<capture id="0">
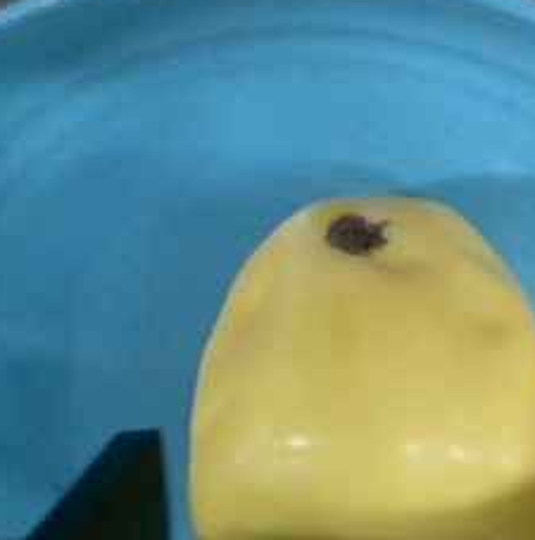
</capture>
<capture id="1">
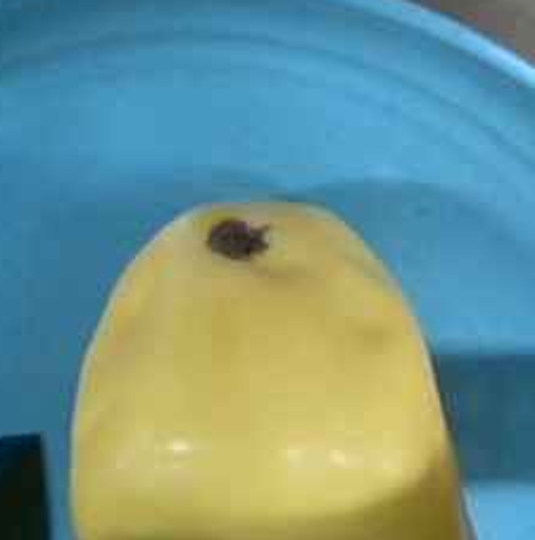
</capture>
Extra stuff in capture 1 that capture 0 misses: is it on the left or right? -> Right
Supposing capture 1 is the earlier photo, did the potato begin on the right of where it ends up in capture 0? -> No
